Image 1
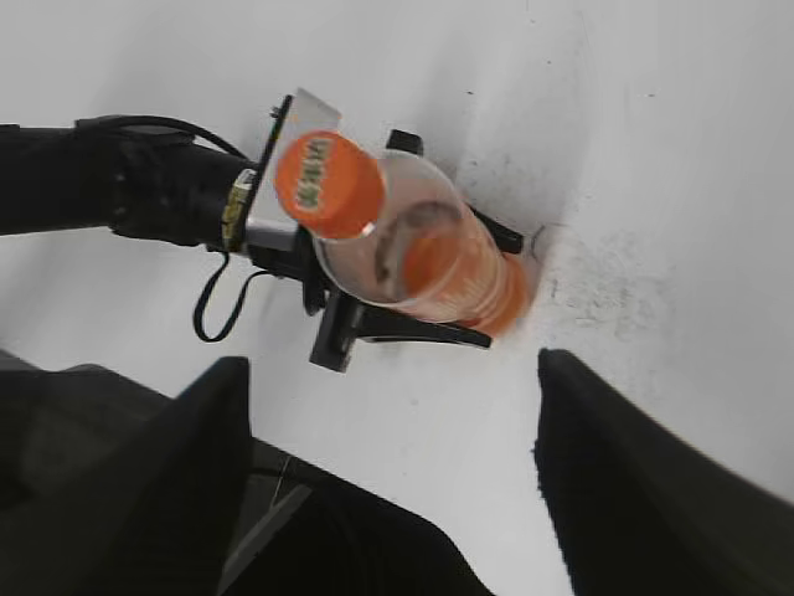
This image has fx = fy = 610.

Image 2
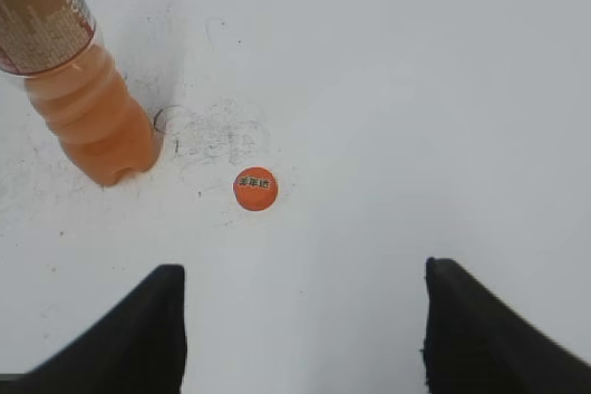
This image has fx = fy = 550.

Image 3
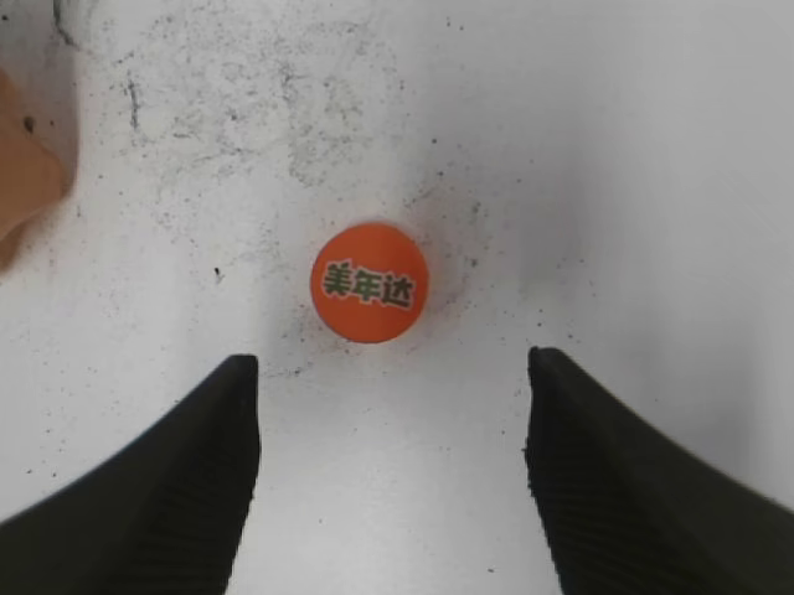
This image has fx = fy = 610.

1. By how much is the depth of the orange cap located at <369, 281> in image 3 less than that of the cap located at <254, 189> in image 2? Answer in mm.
222 millimeters
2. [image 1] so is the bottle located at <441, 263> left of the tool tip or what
No
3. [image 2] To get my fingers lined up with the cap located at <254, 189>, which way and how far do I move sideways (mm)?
31 millimeters left
